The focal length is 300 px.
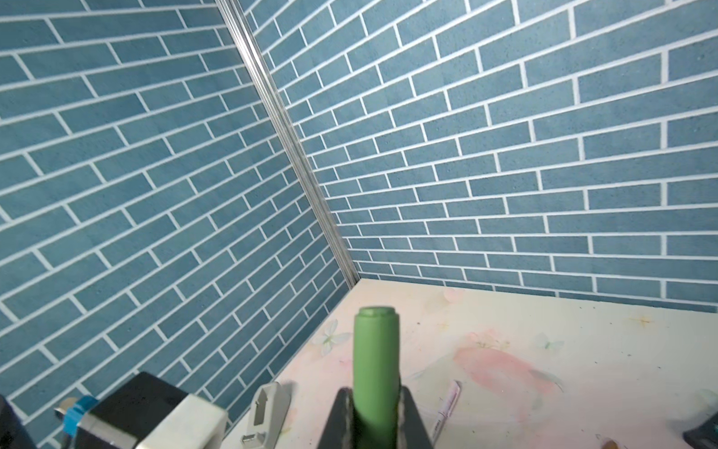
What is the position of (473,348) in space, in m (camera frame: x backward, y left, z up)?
(-0.571, -0.219, -0.220)

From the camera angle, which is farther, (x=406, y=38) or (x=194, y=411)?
(x=406, y=38)

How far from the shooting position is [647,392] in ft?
1.305

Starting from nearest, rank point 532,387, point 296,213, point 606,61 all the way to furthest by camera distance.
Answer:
point 606,61
point 532,387
point 296,213

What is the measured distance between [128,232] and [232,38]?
47.1 centimetres

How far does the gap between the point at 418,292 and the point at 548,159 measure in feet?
1.375

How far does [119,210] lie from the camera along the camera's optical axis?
1.862 ft

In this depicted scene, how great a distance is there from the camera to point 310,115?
30.02 inches

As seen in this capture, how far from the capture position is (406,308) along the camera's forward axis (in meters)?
0.743

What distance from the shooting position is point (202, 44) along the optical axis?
2.249 ft

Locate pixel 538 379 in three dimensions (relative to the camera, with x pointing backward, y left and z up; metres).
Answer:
(-0.471, -0.287, -0.231)

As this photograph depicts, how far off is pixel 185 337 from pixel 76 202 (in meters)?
0.297

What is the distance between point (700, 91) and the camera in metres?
0.356

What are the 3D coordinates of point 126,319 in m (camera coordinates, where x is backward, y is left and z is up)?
(-0.568, 0.421, -0.162)

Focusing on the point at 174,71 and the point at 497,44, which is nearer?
the point at 497,44

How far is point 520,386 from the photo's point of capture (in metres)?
0.474

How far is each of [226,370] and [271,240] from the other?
11.64 inches

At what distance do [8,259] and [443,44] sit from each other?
736 millimetres

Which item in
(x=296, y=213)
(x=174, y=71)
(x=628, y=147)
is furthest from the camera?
(x=296, y=213)

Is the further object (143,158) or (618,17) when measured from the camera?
(143,158)

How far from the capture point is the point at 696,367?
39.8 cm

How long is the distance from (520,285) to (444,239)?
0.182m

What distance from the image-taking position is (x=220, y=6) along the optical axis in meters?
0.715
